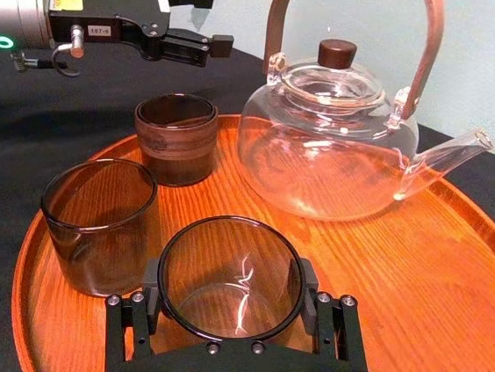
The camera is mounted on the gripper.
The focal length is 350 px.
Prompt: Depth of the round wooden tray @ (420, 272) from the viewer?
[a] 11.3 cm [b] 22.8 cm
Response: [b] 22.8 cm

